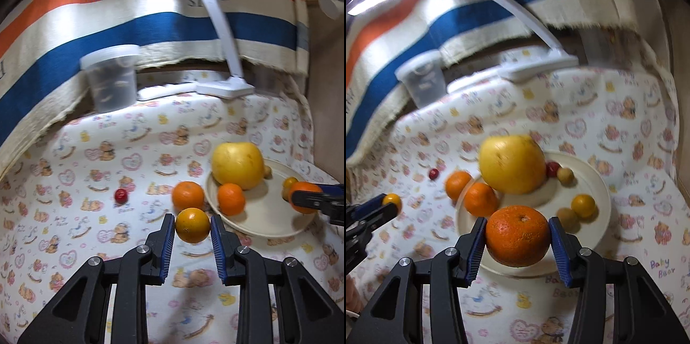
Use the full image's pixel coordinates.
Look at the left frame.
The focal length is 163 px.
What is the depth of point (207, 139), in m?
0.303
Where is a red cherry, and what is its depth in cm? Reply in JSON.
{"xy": [120, 195], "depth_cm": 25.6}
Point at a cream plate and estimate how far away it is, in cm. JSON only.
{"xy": [268, 225], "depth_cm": 21.0}
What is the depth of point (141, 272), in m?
0.063
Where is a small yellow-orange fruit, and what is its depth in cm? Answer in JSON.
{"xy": [192, 225], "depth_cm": 11.5}
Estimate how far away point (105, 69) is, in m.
0.181
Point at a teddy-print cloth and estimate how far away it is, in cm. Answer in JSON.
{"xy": [86, 185], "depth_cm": 25.5}
